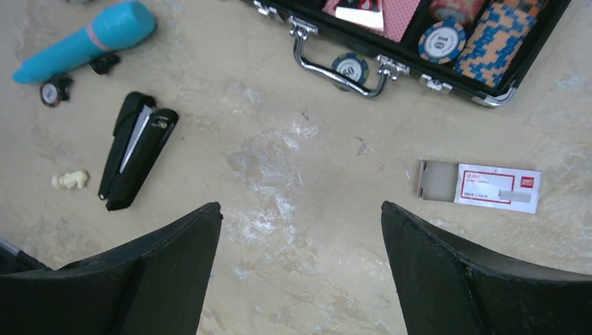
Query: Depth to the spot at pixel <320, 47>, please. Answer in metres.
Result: 0.323
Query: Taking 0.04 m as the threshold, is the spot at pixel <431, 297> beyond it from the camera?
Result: yes
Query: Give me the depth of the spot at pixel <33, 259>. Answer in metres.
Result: 0.463
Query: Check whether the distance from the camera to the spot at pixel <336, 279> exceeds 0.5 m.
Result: no
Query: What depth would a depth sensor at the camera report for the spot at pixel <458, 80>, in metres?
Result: 0.256
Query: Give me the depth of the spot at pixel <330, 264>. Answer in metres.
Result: 0.338
